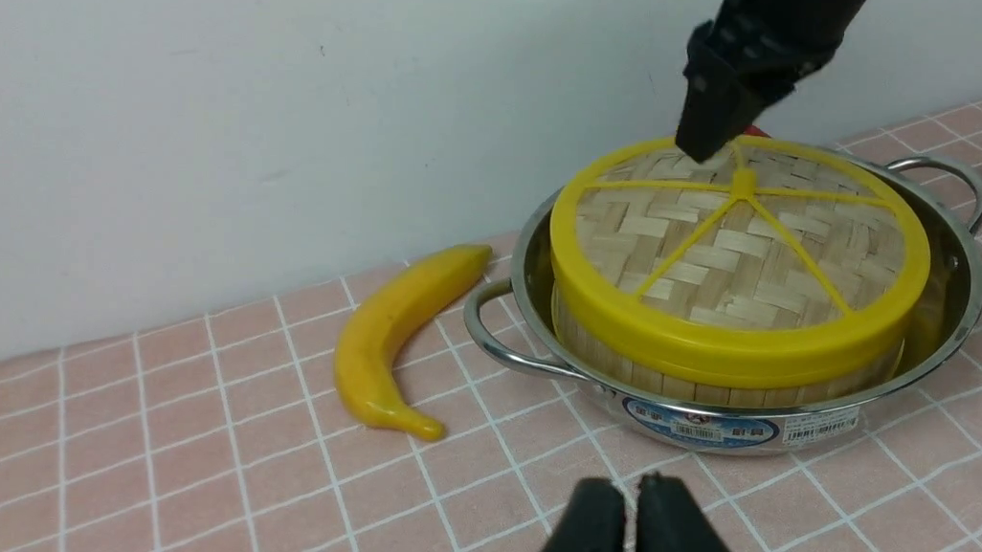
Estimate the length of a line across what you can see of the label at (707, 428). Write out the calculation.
Real span ≈ 7.4 cm
Edge pixels: (629, 416), (770, 439)
Apparent span = sqrt((770 - 629)^2 + (439 - 416)^2) = 143 px
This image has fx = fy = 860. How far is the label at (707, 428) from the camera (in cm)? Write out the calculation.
Depth = focal length * real span / apparent span = 860 * 7.4 / 143 = 44.5 cm
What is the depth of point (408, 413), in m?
0.504
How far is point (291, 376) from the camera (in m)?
0.557
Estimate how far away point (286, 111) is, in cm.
55.3
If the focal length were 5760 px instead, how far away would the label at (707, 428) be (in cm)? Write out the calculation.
Depth = focal length * real span / apparent span = 5760 * 7.4 / 143 = 298.1 cm
